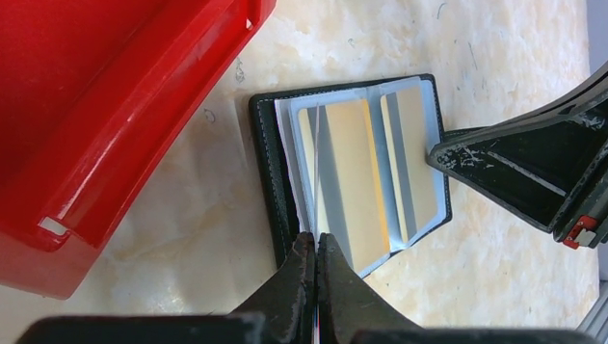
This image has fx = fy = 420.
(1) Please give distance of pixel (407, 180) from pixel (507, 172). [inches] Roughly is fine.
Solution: about 2 inches
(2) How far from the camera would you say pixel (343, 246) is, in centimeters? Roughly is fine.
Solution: about 20 centimeters
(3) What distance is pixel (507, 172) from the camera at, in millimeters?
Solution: about 238 millimeters
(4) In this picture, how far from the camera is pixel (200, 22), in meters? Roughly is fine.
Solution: about 0.12 meters
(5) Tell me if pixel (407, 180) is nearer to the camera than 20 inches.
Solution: yes
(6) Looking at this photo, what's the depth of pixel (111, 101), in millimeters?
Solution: about 110 millimeters
